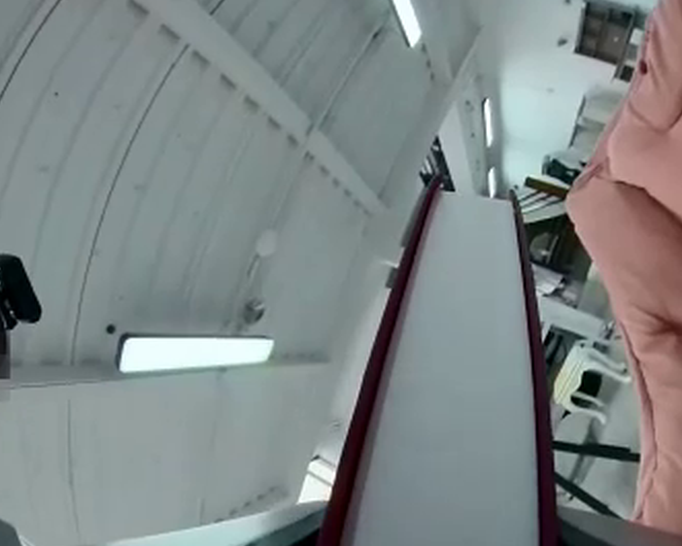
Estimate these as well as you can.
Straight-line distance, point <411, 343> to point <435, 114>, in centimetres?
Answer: 448.3 centimetres.
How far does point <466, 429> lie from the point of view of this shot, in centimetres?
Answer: 7.6 centimetres.
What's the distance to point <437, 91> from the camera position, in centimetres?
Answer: 388.3 centimetres.
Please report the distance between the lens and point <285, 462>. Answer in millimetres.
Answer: 3693 millimetres.
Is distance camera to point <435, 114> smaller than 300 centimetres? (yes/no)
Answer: No.
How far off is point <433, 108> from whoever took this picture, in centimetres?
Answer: 390.1 centimetres.
